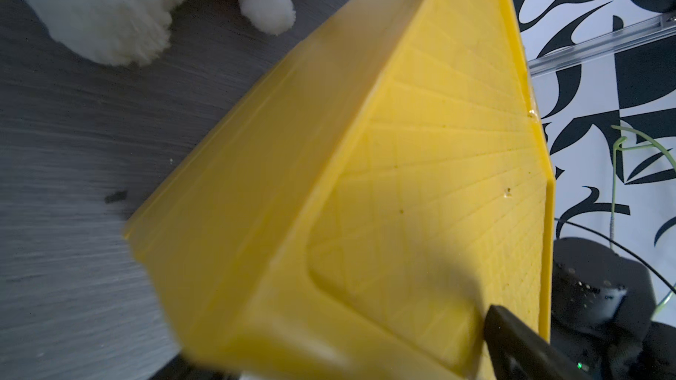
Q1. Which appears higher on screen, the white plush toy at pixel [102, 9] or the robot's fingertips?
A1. The white plush toy at pixel [102, 9] is higher in the image.

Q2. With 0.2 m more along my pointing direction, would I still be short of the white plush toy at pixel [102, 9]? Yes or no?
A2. No.

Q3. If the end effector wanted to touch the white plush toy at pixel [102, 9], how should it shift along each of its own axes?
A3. Go 14.3 cm to the left, 10.5 cm up and 9.9 cm forward.

